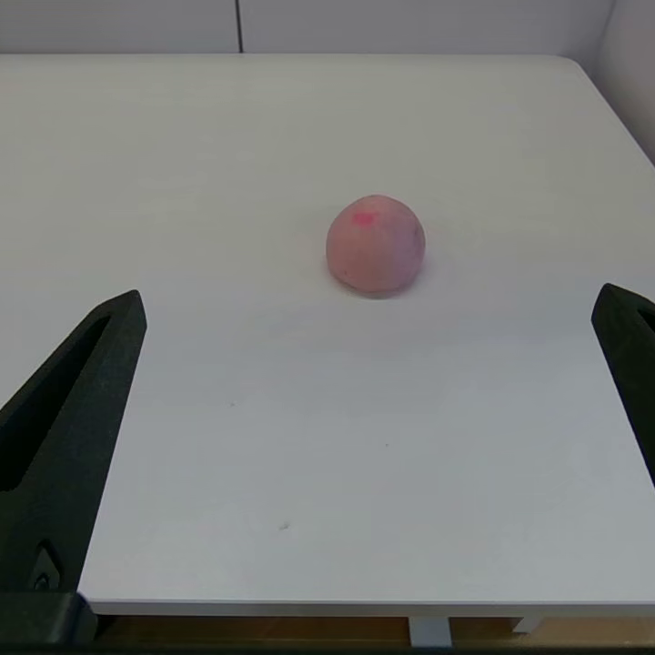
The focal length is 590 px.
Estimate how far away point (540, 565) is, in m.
0.257
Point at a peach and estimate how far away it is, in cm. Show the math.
Location: (375, 243)
Endpoints: (375, 195), (375, 297)
Size in pixels = 297 - 195 = 102 px
Actual size ≈ 6.4 cm
Depth = focal length * actual size / size in pixels = 590 * 6.4 / 102 = 37.0 cm
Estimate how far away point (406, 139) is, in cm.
53.0
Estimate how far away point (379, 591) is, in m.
0.248
